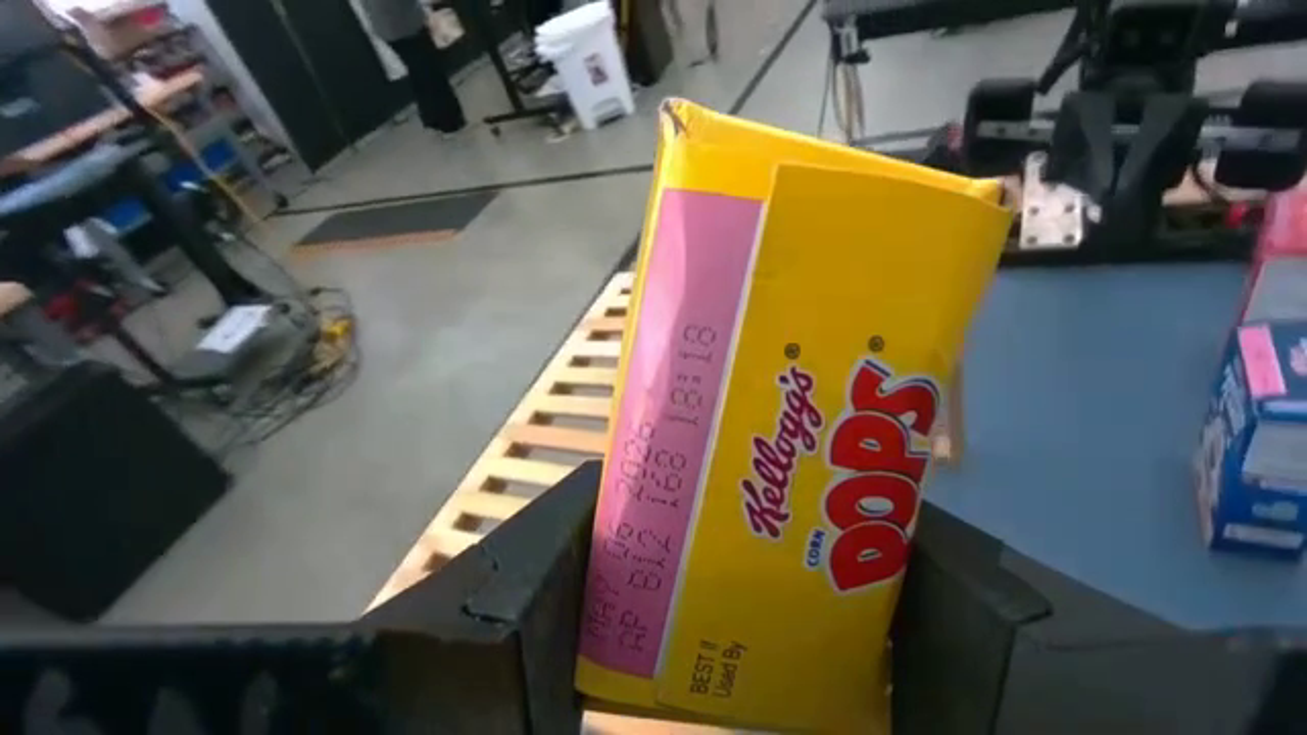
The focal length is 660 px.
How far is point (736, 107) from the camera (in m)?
3.510
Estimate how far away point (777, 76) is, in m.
3.694
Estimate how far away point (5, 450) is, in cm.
186.5
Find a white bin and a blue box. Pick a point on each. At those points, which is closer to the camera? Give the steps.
White bin: at (578, 47), depth ≈ 363.0 cm
Blue box: at (1250, 462), depth ≈ 34.3 cm
Depths: 34.3 < 363.0
Answer: blue box
